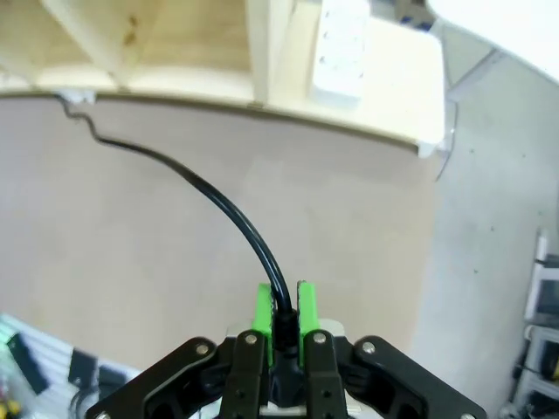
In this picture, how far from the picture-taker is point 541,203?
4.497ft

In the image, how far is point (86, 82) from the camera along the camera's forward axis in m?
0.373

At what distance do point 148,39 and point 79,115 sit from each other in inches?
7.09

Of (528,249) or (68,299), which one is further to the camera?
(528,249)

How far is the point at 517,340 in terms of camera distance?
127.8 cm

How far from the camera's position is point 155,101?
444mm

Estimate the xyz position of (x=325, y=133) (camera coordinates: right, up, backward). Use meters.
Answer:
(0.065, 0.120, -0.446)

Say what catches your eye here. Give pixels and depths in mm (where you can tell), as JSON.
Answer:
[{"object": "cable", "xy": [219, 196]}, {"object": "power strip", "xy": [341, 52], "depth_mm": 371}]

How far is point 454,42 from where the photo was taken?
145.8 cm

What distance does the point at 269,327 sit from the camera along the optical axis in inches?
4.49

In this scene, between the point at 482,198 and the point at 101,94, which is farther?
the point at 482,198

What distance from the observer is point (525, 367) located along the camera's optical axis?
3.850 feet

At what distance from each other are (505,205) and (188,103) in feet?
5.236

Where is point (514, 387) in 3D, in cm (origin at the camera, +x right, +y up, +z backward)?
(132.0, -96.1, -124.5)

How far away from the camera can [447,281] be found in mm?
1299

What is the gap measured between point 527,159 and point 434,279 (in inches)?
37.28

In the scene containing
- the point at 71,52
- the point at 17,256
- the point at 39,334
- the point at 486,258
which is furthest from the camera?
the point at 486,258

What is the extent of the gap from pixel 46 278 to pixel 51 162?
192mm
